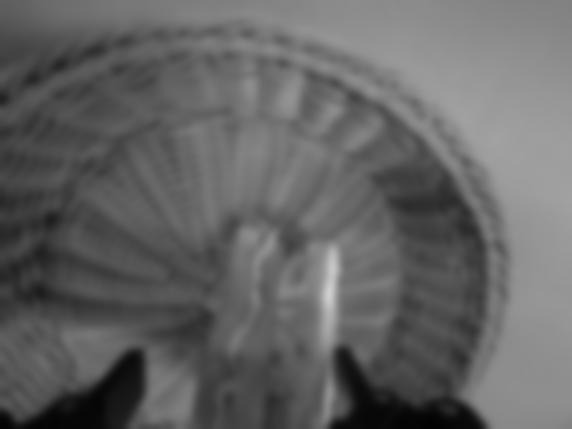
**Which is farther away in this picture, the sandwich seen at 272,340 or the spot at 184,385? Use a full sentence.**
Of the sandwich seen at 272,340 and the spot at 184,385, the camera is farther from the spot at 184,385.

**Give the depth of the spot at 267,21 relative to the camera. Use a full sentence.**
The estimated depth of the spot at 267,21 from the camera is 4.9 inches.

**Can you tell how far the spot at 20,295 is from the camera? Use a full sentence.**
Seen from the camera, the spot at 20,295 lies at a depth of 7.3 inches.

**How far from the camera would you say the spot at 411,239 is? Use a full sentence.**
The camera is separated from the spot at 411,239 by 8.0 inches.

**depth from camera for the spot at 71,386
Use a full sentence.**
From the viewpoint of this photo, the spot at 71,386 is 8.3 inches away.

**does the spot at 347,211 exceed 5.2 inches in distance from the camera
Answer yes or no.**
Yes

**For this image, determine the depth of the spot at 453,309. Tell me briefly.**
The spot at 453,309 is at a depth of 7.8 inches.

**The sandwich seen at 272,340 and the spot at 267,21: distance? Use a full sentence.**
Between the sandwich seen at 272,340 and the spot at 267,21, the distance is 4.7 inches.

